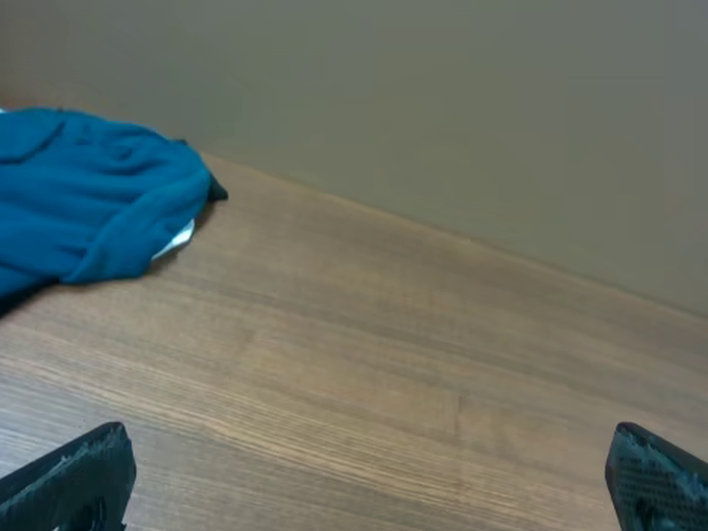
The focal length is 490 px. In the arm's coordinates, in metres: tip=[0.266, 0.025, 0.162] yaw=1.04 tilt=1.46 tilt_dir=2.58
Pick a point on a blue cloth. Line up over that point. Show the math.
Blue cloth: pixel (43, 195)
Spot straight below the gripper: below the image
Gap right in the image ≈ -0.219 m
Gap up in the image ≈ 0.278 m
Image right, in the arm's axes = (cos(yaw), sin(yaw)) = (cos(1.04), sin(1.04)) = (0.506, 0.862)
Image up, in the arm's axes = (-sin(yaw), cos(yaw)) = (-0.862, 0.506)
Move = gap right · image right + gap up · image up = -0.219 · (0.506, 0.862) + 0.278 · (-0.862, 0.506) = (-0.350, -0.048) m
New position = tip + move = (0.266, 0.025) + (-0.350, -0.048) = (-0.084, -0.023) m
Length of the move = √((-0.350)² + (-0.048)²) = 0.353 m
Lined up before the move (within 0.02 m)? 0.353 ≥ 0.02, so no
